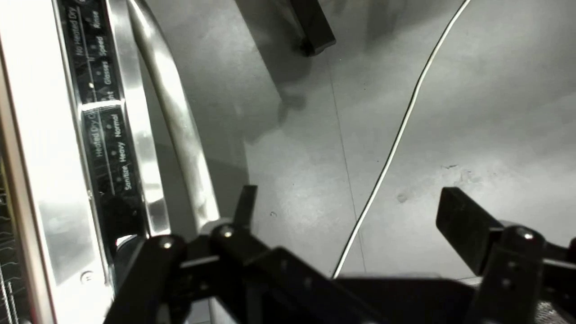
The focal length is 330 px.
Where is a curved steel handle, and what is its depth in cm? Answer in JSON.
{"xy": [177, 116], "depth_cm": 30.2}
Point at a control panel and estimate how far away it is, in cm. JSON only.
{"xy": [105, 149], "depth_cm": 23.3}
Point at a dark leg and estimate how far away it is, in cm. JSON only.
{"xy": [314, 27], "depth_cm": 84.1}
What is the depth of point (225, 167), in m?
0.925
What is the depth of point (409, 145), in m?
0.928
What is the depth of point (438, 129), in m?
0.927
